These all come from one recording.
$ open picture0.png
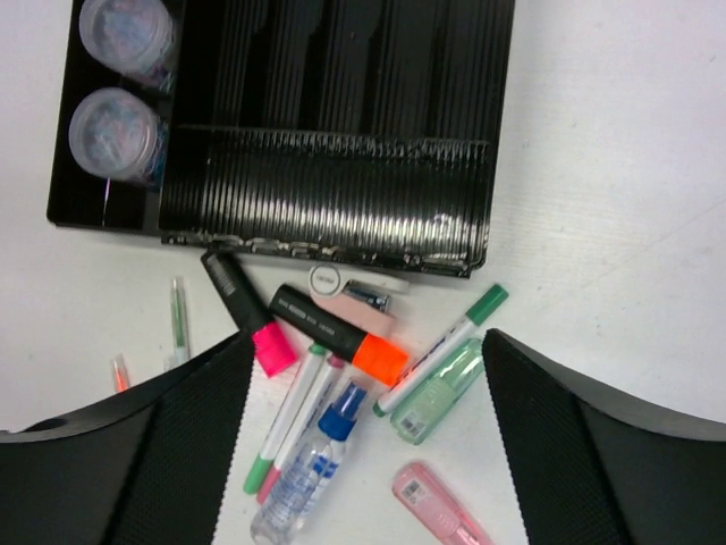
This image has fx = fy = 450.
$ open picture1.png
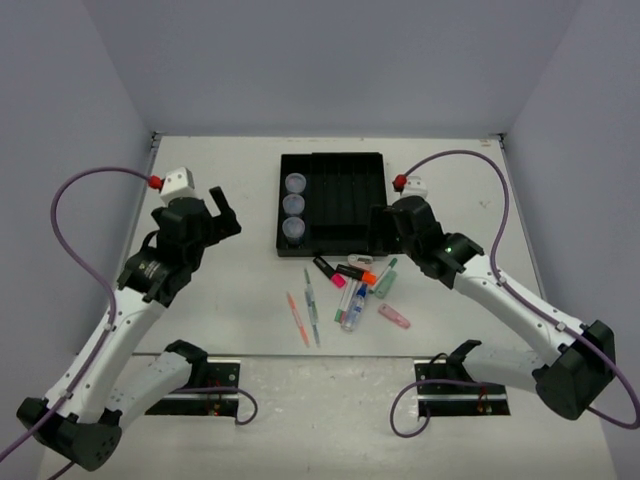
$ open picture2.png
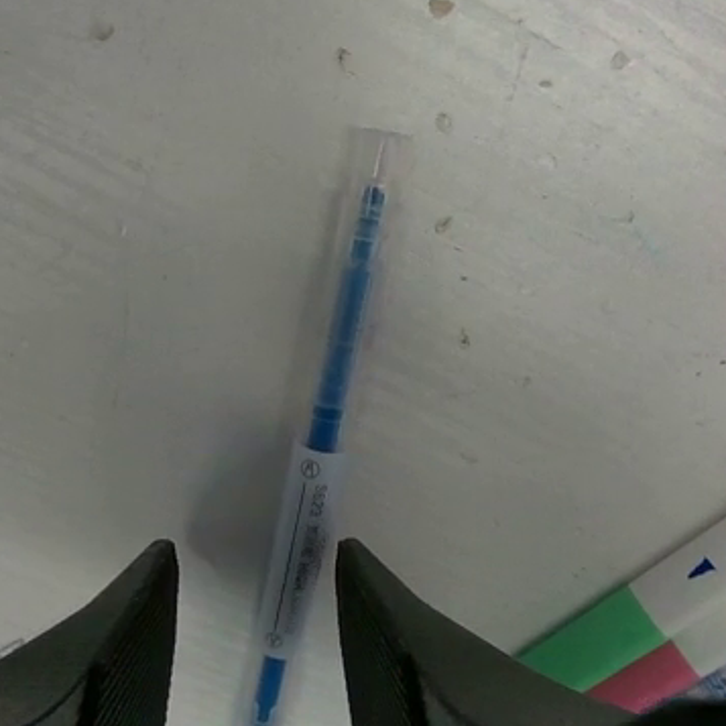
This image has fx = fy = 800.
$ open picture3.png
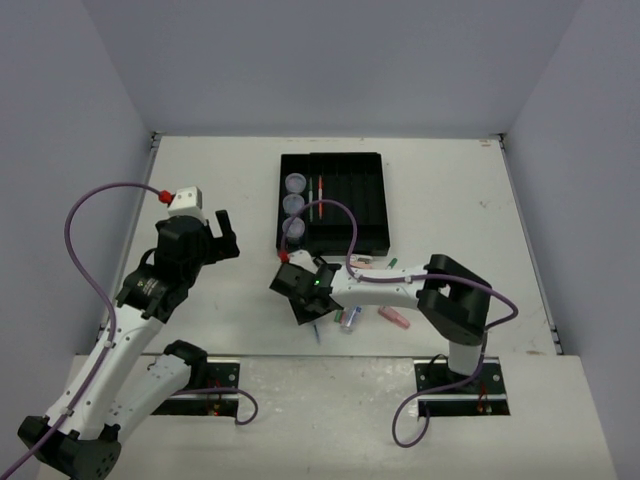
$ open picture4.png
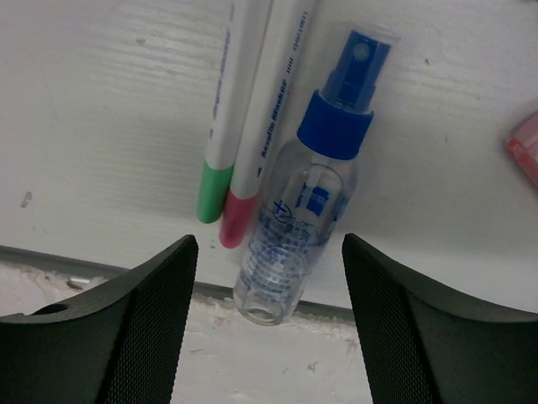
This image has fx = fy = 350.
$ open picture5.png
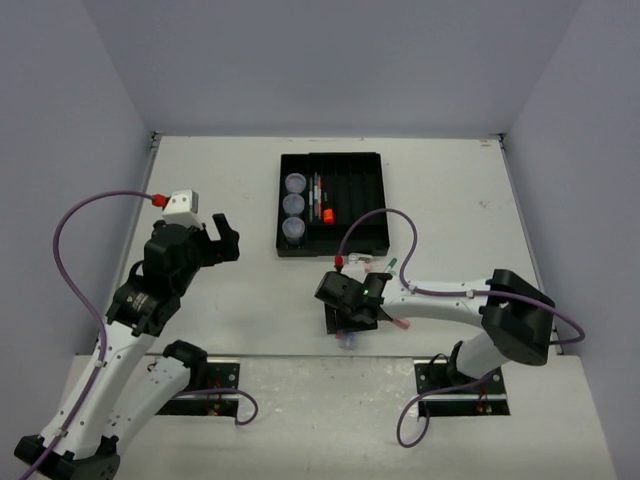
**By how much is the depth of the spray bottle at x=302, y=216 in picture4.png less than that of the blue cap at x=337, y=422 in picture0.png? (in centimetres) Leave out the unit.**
16.0

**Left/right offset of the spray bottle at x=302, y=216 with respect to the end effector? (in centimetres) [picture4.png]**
right by 1.3

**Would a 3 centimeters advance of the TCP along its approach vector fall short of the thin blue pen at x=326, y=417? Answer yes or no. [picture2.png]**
no

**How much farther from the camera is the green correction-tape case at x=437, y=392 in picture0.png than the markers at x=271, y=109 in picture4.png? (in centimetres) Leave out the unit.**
16.5

